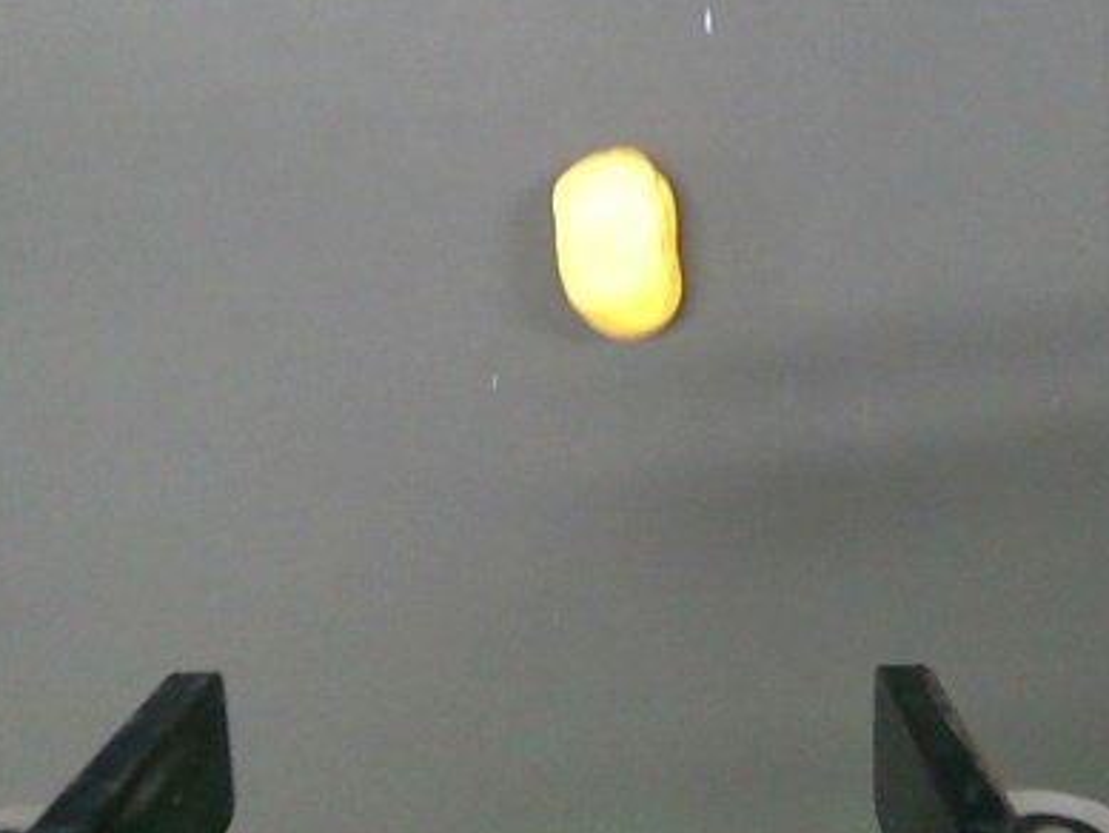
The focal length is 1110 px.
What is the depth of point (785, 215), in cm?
57.7
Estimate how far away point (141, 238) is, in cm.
57.8
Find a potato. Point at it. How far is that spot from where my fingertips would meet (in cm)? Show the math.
Where the fingertips would meet: pixel (555, 741), depth: about 16.4 cm
Potato: pixel (620, 243), depth: about 54.5 cm
Ahead = object depth - fingertip depth = 54.5 - 16.4 = 38.1 cm
Right of the fingertips: about 0.8 cm
Down from the fingertips: about -10.1 cm
Straight-line distance = sqrt(ahead^2 + right^2 + down^2) = sqrt(38.1^2 + 0.8^2 + (-10.1)^2) = 39.4 cm
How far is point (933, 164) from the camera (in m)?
0.571
